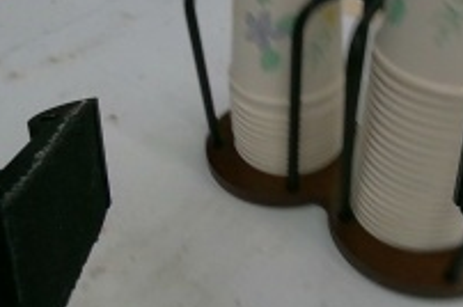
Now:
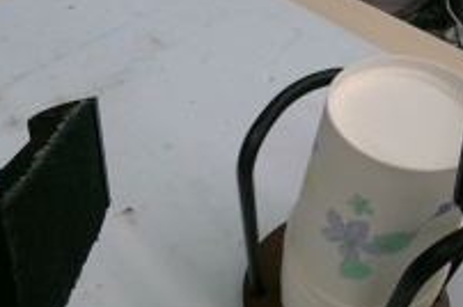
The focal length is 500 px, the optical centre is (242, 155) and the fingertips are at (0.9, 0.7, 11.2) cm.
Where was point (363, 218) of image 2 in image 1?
[266, 8]
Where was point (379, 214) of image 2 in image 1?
out of view
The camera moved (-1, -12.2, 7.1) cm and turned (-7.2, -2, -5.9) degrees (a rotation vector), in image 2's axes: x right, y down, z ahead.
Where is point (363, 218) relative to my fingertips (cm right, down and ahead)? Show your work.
Match in image 1: (266, 8)
Lens distortion: small
With the camera's turn undone = (266, 8) rotated by (7.2, 2, 5.9) degrees = (304, -59)
Parallax in y = -59 − 218 = -277 px
Pixels from centre = -59 − 155 = -214 px
Depth = (focal length × move down − pixels from centre × move ahead) ÷ parallax = (500 × (-12.2) − (-214) × 7.1) ÷ (-277) = (-6100 − (-1519.4)) ÷ (-277) = -4580.6 ÷ (-277) = 16.5 cm
Right of the camera = (x − centre x) × depth ÷ focal length = (363 − 242) × 16.5 ÷ 500 = 4.0 cm
Down from the camera = (y − centre y) × depth ÷ focal length = (218 − 155) × 16.5 ÷ 500 = 2.1 cm
From the fingertips = (right, down, depth) − fingertips = (4.0, 2.1, 16.5) − (0.9, 0.7, 11.2) = (3.1, 1.4, 5.3) cm
Between the fingers? no
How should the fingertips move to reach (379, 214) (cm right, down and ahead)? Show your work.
Match in image 1: out of view, so can't triangulate
Depth by eye ≈ 16.2 cm
Right of the camera = (x − centre x) × depth ÷ focal length = (379 − 242) × 16.2 ÷ 500 = 4.4 cm
Down from the camera = (y − centre y) × depth ÷ focal length = (214 − 155) × 16.2 ÷ 500 = 1.9 cm
From the fingertips = (right, down, depth) − fingertips = (4.4, 1.9, 16.2) − (0.9, 0.7, 11.2) = (3.5, 1.2, 5.0) cm
Between the fingers? no
